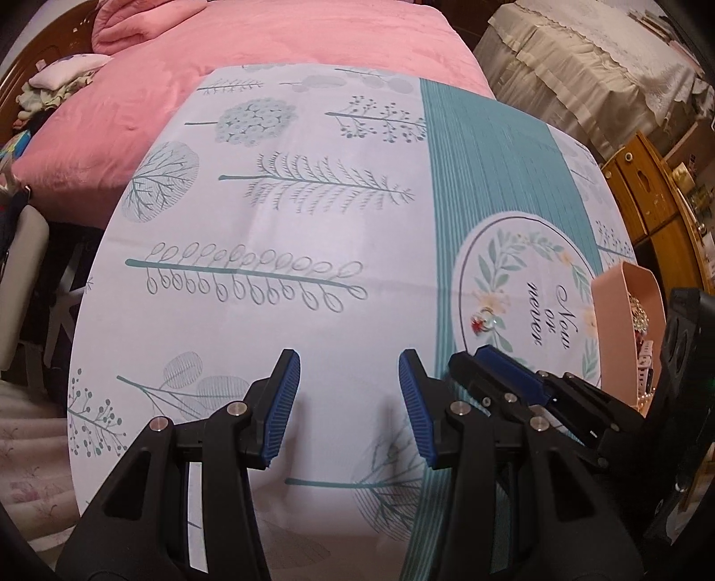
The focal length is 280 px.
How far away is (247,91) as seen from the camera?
0.256 meters

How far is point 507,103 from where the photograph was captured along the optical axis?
108.5 cm

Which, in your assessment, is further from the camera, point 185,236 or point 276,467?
point 185,236

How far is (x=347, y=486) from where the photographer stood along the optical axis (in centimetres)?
13.3

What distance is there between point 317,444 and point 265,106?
1.028 feet

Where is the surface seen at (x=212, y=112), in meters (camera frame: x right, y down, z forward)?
(-0.154, -0.188, 0.237)

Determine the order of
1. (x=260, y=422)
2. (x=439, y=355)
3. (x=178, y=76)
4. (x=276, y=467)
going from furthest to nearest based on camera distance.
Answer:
(x=178, y=76) > (x=439, y=355) > (x=276, y=467) > (x=260, y=422)

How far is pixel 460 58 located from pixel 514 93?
699 millimetres

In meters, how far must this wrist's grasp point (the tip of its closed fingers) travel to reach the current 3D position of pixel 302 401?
0.051

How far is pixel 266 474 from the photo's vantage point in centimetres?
13.1

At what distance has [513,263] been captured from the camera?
20.2 cm

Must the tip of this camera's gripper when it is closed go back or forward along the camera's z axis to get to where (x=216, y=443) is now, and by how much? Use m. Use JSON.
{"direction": "back", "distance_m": 0.071}

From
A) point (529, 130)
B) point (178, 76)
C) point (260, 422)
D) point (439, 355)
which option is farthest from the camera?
point (178, 76)

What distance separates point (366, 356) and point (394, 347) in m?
0.019

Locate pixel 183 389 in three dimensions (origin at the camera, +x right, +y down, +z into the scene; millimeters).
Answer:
(-107, 70, 143)

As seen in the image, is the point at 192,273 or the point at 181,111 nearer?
the point at 192,273

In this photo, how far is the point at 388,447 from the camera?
5.70 inches

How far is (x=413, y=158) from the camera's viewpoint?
23.1 cm

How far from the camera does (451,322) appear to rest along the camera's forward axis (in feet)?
0.584

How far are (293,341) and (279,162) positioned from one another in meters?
0.148

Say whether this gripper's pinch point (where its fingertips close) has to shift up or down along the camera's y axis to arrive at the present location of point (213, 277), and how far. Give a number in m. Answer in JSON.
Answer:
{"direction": "up", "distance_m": 0.037}

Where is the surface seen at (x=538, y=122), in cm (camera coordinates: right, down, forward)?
(30.4, -25.7, 31.1)

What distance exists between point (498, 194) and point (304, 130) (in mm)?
196

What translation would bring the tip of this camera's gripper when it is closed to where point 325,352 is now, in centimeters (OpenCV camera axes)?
(-1.5, 0.9, 3.2)

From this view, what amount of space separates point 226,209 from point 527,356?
0.259 metres

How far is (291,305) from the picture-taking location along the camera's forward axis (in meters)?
0.172

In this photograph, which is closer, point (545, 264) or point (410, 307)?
point (410, 307)
